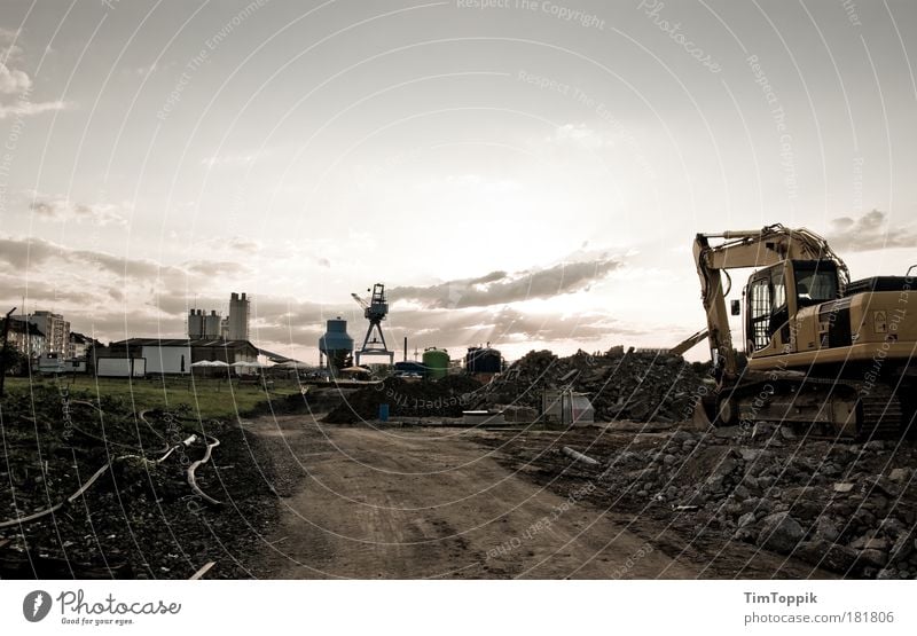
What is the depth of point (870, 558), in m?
7.309
